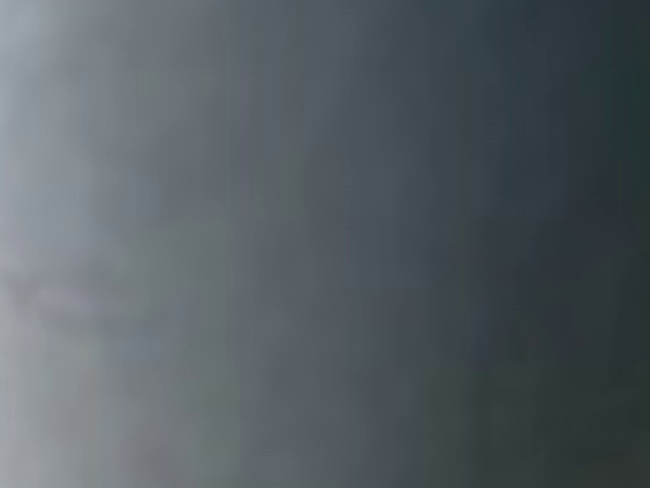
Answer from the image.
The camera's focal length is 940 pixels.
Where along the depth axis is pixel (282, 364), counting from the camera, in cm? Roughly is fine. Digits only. 5
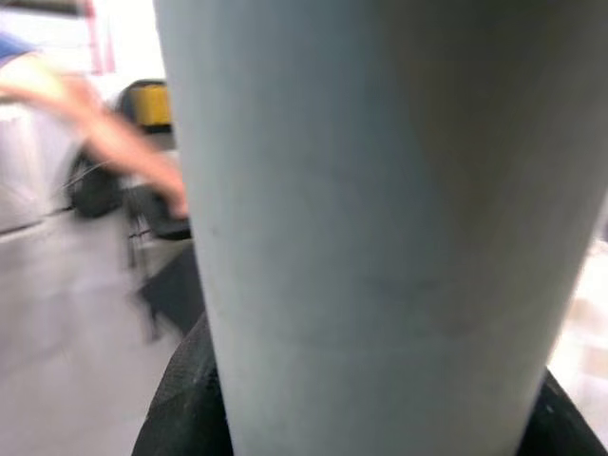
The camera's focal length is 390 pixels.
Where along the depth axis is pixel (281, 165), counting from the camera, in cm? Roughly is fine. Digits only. 4
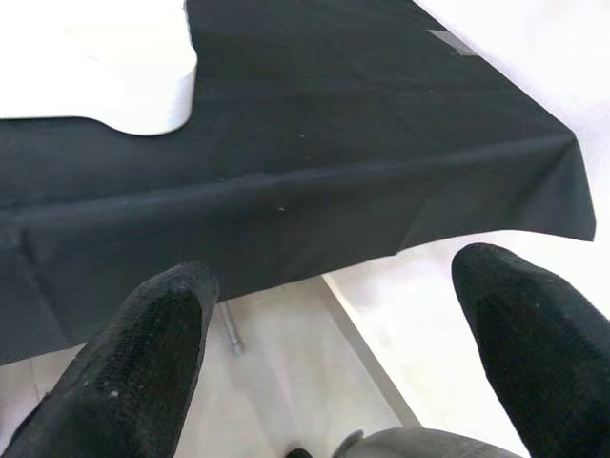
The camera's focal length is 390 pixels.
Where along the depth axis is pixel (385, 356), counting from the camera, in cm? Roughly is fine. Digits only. 97
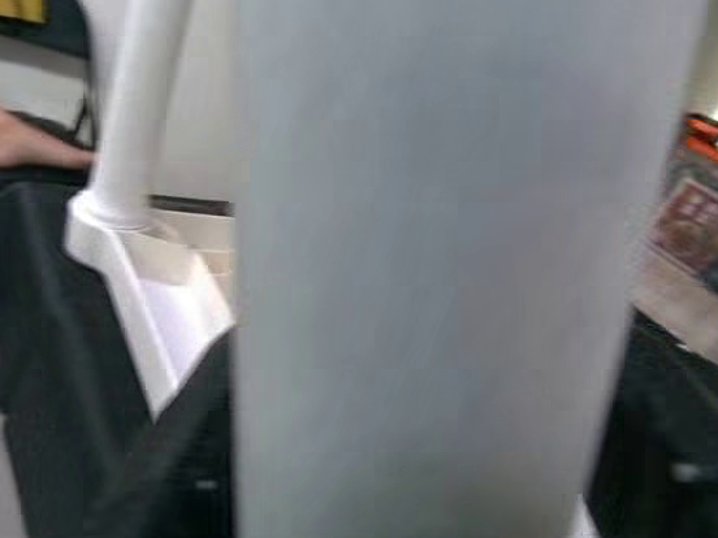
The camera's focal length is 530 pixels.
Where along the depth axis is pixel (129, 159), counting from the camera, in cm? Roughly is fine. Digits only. 36
